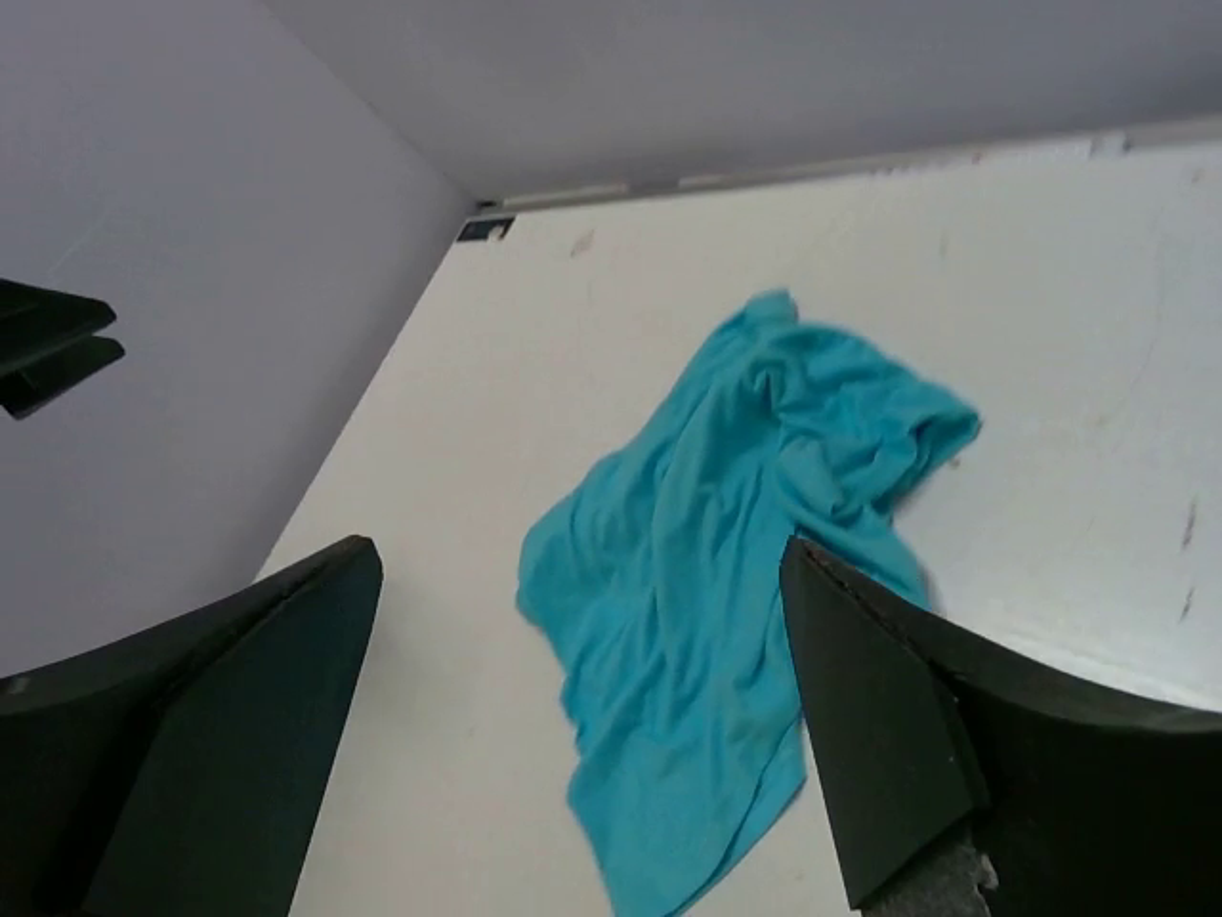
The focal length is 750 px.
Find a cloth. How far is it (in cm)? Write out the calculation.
Position in the image: (791, 428)
Opposite edges: (569, 795), (879, 354)
Size in the image = √((879 − 569)² + (795 − 354)²) = 539 px
Actual size ≈ 33.1 cm
Depth = focal length × actual size ÷ size in the image = 750 × 33.1 ÷ 539 = 46.1 cm
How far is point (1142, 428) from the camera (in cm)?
36.5
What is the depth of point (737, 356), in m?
0.520
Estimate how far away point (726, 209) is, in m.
0.650
